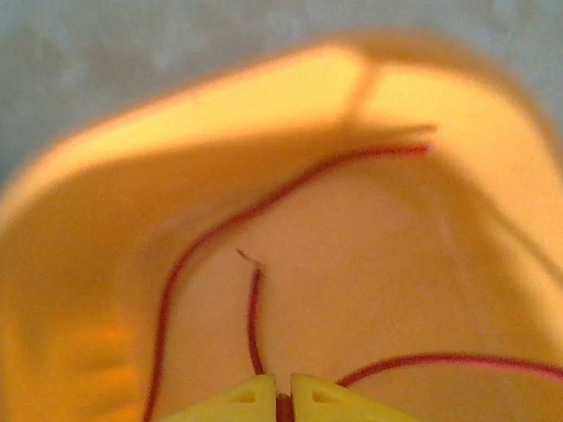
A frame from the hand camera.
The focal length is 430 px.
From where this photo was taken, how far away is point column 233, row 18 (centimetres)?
approximately 20.4 centimetres
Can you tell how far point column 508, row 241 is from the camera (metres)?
approximately 0.131 metres
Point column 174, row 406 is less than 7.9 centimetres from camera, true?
no
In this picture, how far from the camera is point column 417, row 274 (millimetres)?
approximately 161 millimetres
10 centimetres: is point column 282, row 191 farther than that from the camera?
yes
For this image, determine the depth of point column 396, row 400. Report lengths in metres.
approximately 0.151 metres
